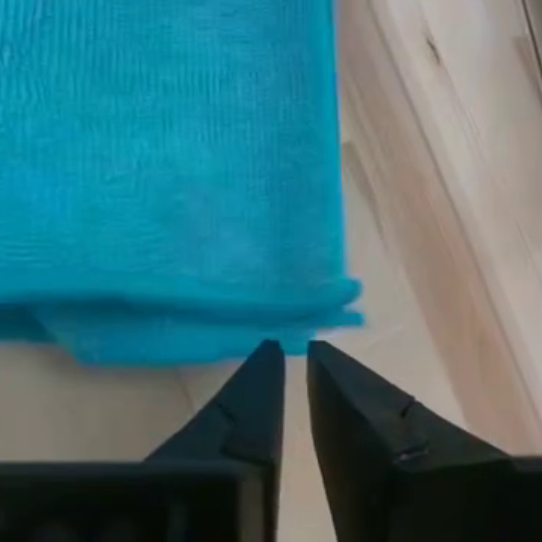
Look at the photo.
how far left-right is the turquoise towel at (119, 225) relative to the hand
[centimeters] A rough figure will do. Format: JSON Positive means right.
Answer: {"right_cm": -5}
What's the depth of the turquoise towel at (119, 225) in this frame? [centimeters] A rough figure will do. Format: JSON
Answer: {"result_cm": 13}
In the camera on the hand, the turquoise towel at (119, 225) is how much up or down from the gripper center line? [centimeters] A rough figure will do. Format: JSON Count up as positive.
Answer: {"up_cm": 2}
